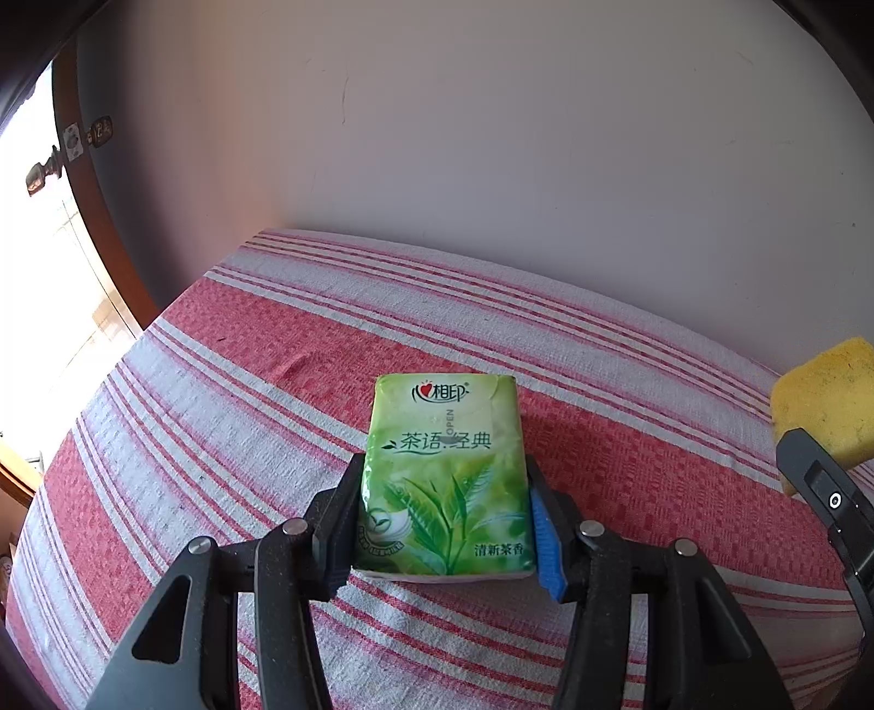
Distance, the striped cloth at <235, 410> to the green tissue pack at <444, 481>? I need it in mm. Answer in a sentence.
The 3D distance between the striped cloth at <235, 410> and the green tissue pack at <444, 481> comes to 118 mm.
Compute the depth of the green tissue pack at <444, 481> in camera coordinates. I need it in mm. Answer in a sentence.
The range from the camera to the green tissue pack at <444, 481> is 92 mm.
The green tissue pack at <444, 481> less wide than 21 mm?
nope
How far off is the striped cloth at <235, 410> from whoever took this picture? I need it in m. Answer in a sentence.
In camera coordinates, the striped cloth at <235, 410> has a depth of 0.147 m.
